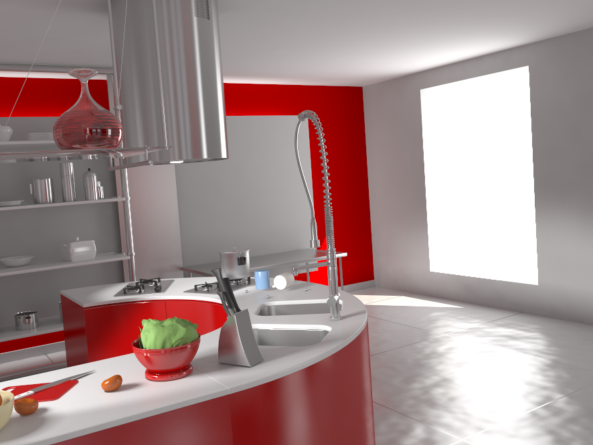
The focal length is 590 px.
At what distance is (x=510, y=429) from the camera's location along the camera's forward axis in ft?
11.2

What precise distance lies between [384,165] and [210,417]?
595 centimetres

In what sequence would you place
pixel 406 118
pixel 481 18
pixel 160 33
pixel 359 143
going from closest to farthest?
pixel 160 33
pixel 481 18
pixel 406 118
pixel 359 143

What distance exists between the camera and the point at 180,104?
329cm

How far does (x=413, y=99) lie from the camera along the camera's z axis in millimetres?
6920

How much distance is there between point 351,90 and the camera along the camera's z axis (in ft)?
24.7

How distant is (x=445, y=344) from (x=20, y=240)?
380 centimetres

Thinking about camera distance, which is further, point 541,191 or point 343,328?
point 541,191

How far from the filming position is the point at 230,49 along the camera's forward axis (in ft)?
16.1

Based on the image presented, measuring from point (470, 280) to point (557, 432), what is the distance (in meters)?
3.23

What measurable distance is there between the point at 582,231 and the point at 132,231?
4053 millimetres

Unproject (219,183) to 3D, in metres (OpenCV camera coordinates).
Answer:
(-0.81, -0.41, 6.21)

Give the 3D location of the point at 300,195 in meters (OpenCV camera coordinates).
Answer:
(0.05, -0.31, 6.79)

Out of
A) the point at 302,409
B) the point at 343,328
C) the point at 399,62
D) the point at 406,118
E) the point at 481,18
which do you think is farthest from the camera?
the point at 406,118

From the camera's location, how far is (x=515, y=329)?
5417mm

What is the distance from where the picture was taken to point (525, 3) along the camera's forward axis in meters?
4.17

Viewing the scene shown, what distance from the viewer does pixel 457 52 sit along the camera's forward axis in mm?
5792

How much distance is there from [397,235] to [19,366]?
443cm

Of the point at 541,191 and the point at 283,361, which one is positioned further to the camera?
the point at 541,191

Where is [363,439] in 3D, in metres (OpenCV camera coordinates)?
(0.27, 0.87, 2.40)

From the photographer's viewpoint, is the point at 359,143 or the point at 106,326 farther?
the point at 359,143

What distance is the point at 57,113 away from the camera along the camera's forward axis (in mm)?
5578

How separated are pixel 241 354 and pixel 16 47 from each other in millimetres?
3408
